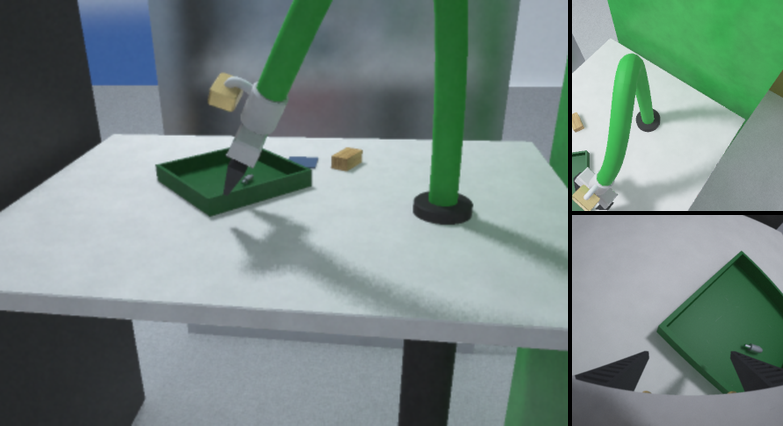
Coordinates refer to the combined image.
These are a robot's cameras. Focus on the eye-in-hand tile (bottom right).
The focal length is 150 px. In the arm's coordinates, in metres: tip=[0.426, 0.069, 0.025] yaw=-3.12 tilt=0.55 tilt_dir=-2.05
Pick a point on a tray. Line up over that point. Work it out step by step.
Tray: at (734, 324)
Spot straight below the gripper: (677, 358)
Gap right in the image ≈ 0.088 m
Gap up in the image ≈ 0.052 m
Image right, in the arm's axes = (cos(yaw), sin(yaw)) = (cos(-3.12), sin(-3.12)) = (-1.000, -0.022)
Image up, in the arm's axes = (-sin(yaw), cos(yaw)) = (0.022, -1.000)
Move = gap right · image right + gap up · image up = 0.088 · (-1.000, -0.022) + 0.052 · (0.022, -1.000) = (-0.087, -0.054) m
Goal = tip + move = (0.426, 0.069) + (-0.087, -0.054) = (0.339, 0.015) m
Length of the move = √((-0.087)² + (-0.054)²) = 0.102 m
Lined up already (within 0.02 m)? 0.102 ≥ 0.02, so no
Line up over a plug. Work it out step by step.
Plug: at (753, 348)
Spot straight below the gripper: (677, 358)
Gap right in the image ≈ 0.111 m
Gap up in the image ≈ 0.013 m
Image right, in the arm's axes = (cos(yaw), sin(yaw)) = (cos(-3.12), sin(-3.12)) = (-1.000, -0.022)
Image up, in the arm's axes = (-sin(yaw), cos(yaw)) = (0.022, -1.000)
Move = gap right · image right + gap up · image up = 0.111 · (-1.000, -0.022) + 0.013 · (0.022, -1.000) = (-0.111, -0.015) m
Goal = tip + move = (0.426, 0.069) + (-0.111, -0.015) = (0.315, 0.054) m
Length of the move = √((-0.111)² + (-0.015)²) = 0.112 m
Lined up already (within 0.02 m)? 0.112 ≥ 0.02, so no
